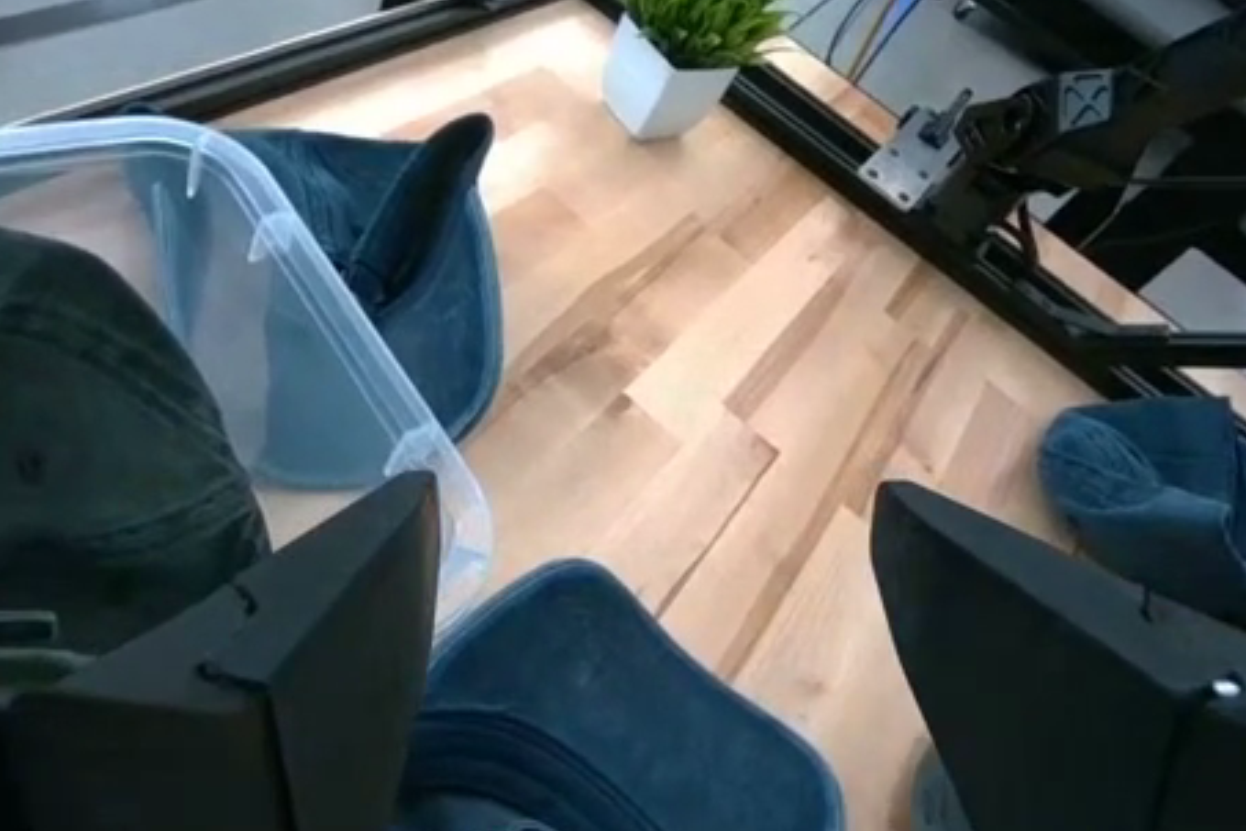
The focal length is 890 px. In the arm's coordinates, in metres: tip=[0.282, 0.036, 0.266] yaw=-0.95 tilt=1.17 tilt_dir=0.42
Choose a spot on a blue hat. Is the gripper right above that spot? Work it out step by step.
Blue hat: at (581, 686)
Going straight down, the gripper lands: below the image
Gap right in the image ≈ 0.096 m
Gap up in the image ≈ 0.095 m
Image right, in the arm's axes = (cos(yaw), sin(yaw)) = (cos(-0.95), sin(-0.95)) = (0.582, -0.813)
Image up, in the arm's axes = (-sin(yaw), cos(yaw)) = (0.813, 0.582)
Move = gap right · image right + gap up · image up = 0.096 · (0.582, -0.813) + 0.095 · (0.813, 0.582) = (0.133, -0.023) m
Target = tip + move = (0.282, 0.036) + (0.133, -0.023) = (0.415, 0.013) m
Length of the move = √(0.133² + (-0.023)²) = 0.135 m
Lined up (within 0.02 m)? 0.135 ≥ 0.02, so no
